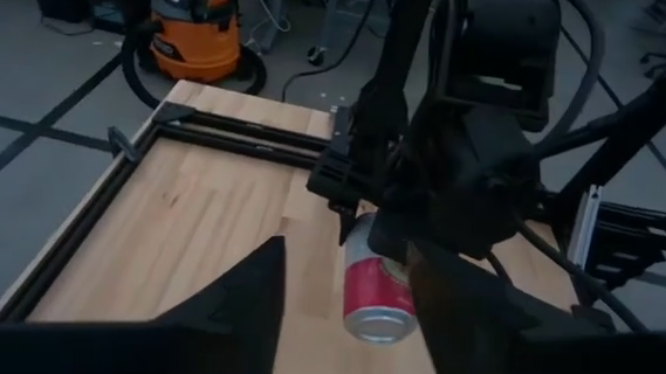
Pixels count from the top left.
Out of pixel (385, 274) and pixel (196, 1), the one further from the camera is pixel (196, 1).
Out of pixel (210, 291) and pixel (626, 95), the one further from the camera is pixel (626, 95).
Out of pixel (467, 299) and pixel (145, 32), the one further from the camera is pixel (145, 32).
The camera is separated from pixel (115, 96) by 196 cm.
